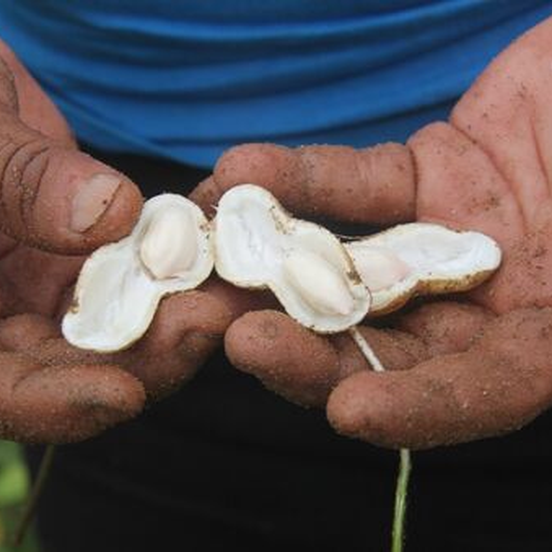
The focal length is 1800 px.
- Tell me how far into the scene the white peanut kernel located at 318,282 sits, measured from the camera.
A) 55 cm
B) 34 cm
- B) 34 cm
